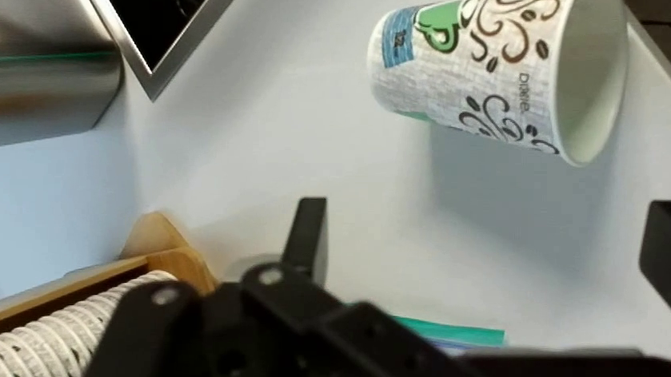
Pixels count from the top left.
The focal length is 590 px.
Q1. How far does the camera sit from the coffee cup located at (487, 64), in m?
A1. 0.25

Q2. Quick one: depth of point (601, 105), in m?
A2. 0.29

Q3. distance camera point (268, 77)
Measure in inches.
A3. 17

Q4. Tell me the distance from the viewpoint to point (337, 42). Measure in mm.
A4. 393

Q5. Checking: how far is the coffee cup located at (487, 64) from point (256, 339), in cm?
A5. 18

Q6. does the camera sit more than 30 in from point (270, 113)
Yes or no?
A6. no

